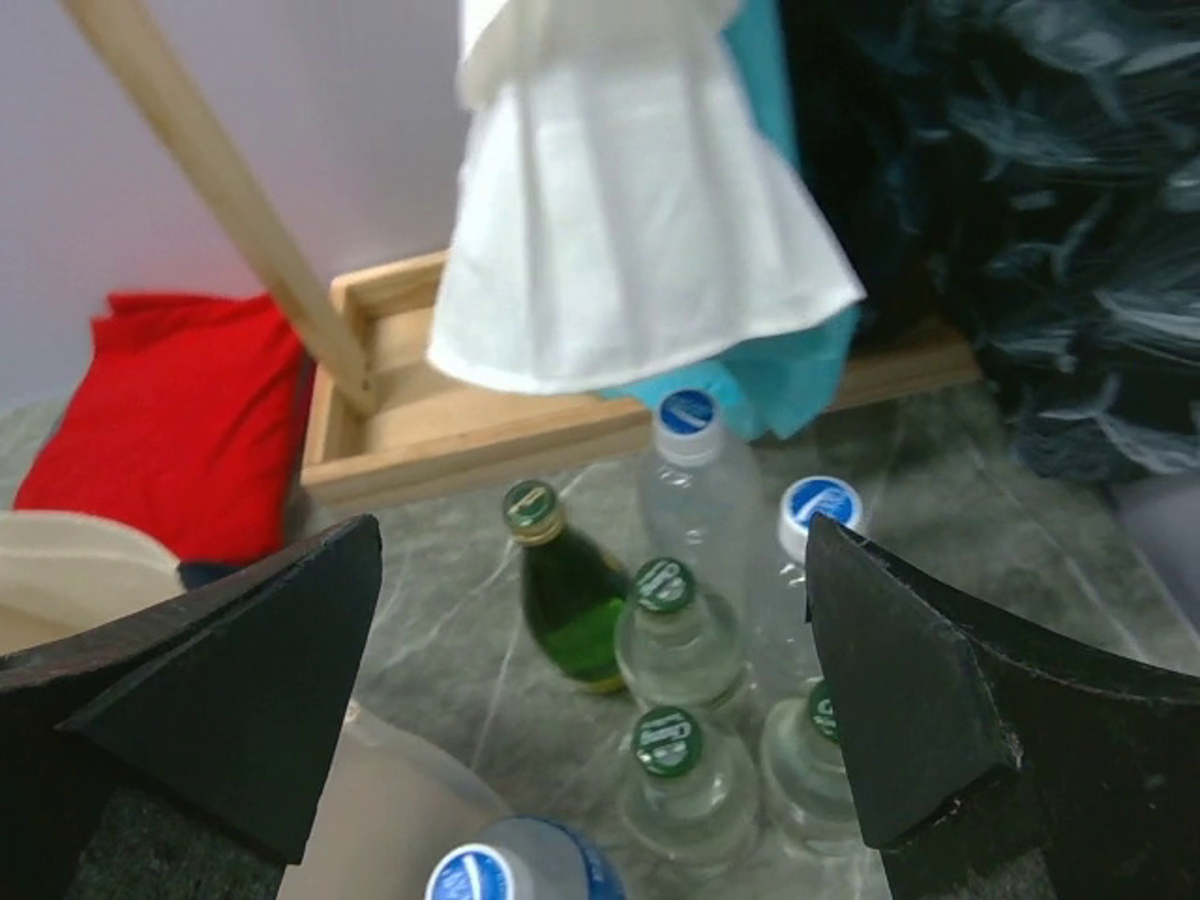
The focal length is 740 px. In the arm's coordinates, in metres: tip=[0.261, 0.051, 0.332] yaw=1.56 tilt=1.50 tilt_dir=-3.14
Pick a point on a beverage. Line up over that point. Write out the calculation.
Beverage: pixel (689, 786)
Spot straight below the gripper: (680, 743)
Error right in the image ≈ 0.001 m
Error up in the image ≈ -0.013 m
Image right, in the arm's axes = (cos(yaw), sin(yaw)) = (cos(1.56), sin(1.56)) = (0.011, 1.000)
Image up, in the arm's axes = (-sin(yaw), cos(yaw)) = (-1.000, 0.011)
Move = error right × image right + error up × image up = 0.001 × (0.011, 1.000) + (-0.013) × (-1.000, 0.011) = (0.013, 0.001) m
Goal = tip + move = (0.261, 0.051) + (0.013, 0.001) = (0.274, 0.052) m
Length of the move = √(0.013² + 0.001²) = 0.013 m
Lined up already (within 0.02 m)? 0.013 < 0.02, so yes
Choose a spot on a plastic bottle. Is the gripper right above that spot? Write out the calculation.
Plastic bottle: pixel (698, 479)
Spot straight below the gripper: (680, 743)
Error right in the image ≈ 0.014 m
Error up in the image ≈ 0.114 m
Image right, in the arm's axes = (cos(yaw), sin(yaw)) = (cos(1.56), sin(1.56)) = (0.011, 1.000)
Image up, in the arm's axes = (-sin(yaw), cos(yaw)) = (-1.000, 0.011)
Move = error right × image right + error up × image up = 0.014 × (0.011, 1.000) + 0.114 × (-1.000, 0.011) = (-0.114, 0.015) m
Goal = tip + move = (0.261, 0.051) + (-0.114, 0.015) = (0.147, 0.066) m
Length of the move = √((-0.114)² + 0.015²) = 0.115 m
Lined up (within 0.02 m)? 0.115 ≥ 0.02, so no
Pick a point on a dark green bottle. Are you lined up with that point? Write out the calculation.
Dark green bottle: pixel (572, 582)
Spot straight below the gripper: (680, 743)
Error right in the image ≈ -0.055 m
Error up in the image ≈ 0.088 m
Image right, in the arm's axes = (cos(yaw), sin(yaw)) = (cos(1.56), sin(1.56)) = (0.011, 1.000)
Image up, in the arm's axes = (-sin(yaw), cos(yaw)) = (-1.000, 0.011)
Move = error right × image right + error up × image up = -0.055 × (0.011, 1.000) + 0.088 × (-1.000, 0.011) = (-0.089, -0.054) m
Goal = tip + move = (0.261, 0.051) + (-0.089, -0.054) = (0.172, -0.003) m
Length of the move = √((-0.089)² + (-0.054)²) = 0.104 m
Lined up (within 0.02 m)? 0.104 ≥ 0.02, so no
